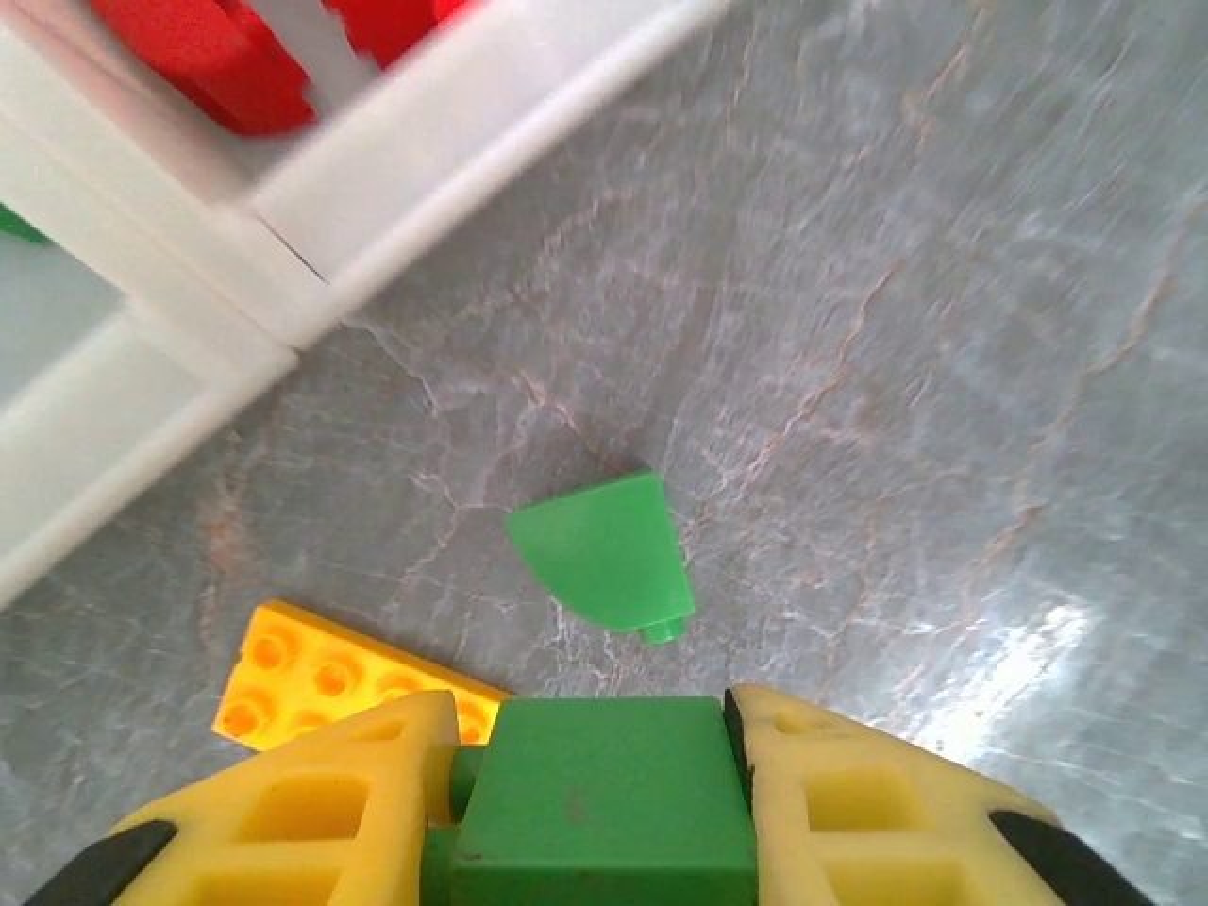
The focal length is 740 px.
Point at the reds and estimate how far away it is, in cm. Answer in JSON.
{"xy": [189, 57], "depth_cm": 14.6}
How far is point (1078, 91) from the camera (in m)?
0.170
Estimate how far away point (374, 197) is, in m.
0.138
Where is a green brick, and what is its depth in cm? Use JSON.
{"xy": [595, 816], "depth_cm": 6.5}
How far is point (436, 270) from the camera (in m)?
0.178
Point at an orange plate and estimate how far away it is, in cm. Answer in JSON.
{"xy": [321, 671], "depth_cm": 16.9}
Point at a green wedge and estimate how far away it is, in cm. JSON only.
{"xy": [601, 548], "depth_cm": 14.4}
